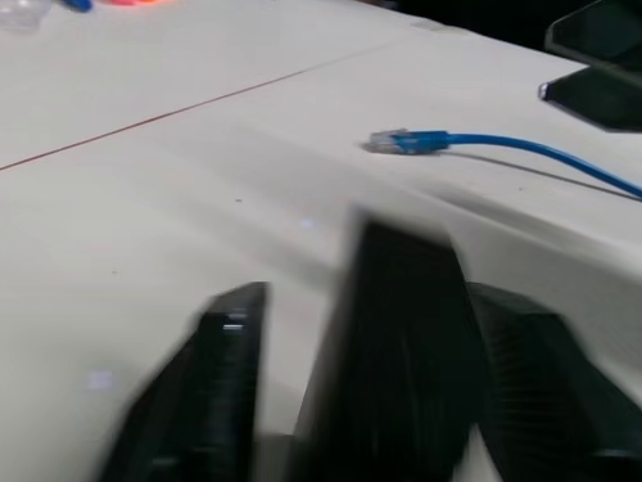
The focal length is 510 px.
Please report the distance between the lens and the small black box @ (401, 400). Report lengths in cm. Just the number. 6.5
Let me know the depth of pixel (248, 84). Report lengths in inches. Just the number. 11.8
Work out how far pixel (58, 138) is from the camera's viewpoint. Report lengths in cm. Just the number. 20.4
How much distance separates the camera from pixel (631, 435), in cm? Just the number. 6.3
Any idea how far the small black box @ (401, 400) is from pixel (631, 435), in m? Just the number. 0.029
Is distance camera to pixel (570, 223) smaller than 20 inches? Yes
